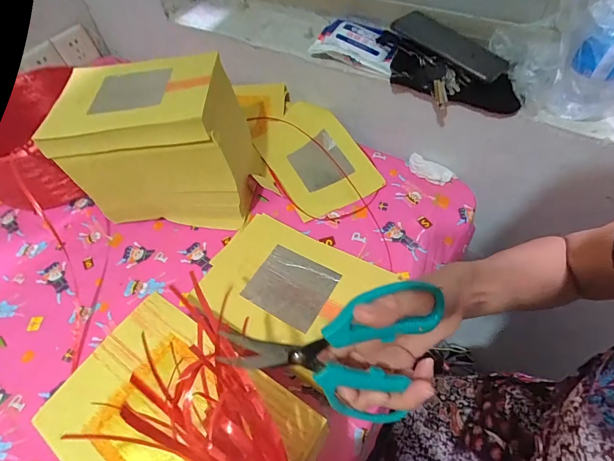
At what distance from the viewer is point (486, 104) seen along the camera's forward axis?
1.593 ft

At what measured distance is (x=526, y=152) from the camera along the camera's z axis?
503mm

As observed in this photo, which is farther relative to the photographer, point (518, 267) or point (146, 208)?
point (146, 208)

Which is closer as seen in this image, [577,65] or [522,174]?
[577,65]

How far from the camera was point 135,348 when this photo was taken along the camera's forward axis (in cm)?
37.0

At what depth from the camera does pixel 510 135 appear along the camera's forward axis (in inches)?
19.82

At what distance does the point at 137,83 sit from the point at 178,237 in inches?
10.30

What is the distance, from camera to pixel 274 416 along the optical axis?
0.33 metres

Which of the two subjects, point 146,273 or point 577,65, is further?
point 146,273

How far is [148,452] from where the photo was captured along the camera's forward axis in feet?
1.04

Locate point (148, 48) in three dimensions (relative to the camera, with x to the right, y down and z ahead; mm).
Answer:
(-396, -455, 891)

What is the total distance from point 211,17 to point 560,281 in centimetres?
76.2

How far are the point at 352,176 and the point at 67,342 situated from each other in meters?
0.49

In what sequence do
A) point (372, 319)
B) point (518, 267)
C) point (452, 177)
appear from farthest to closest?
1. point (452, 177)
2. point (518, 267)
3. point (372, 319)

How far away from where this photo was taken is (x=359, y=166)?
61.5 centimetres

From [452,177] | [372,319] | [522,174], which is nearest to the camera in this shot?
[372,319]

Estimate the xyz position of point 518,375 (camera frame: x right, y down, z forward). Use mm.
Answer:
(306, 210, 516)

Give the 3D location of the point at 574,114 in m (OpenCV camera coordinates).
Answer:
(0.345, -0.151, 0.460)

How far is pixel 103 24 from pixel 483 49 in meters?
0.90

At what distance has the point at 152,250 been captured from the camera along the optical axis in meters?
0.57

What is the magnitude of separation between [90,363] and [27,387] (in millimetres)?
180

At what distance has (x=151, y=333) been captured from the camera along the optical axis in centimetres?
37.9

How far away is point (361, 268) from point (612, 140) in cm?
34.8
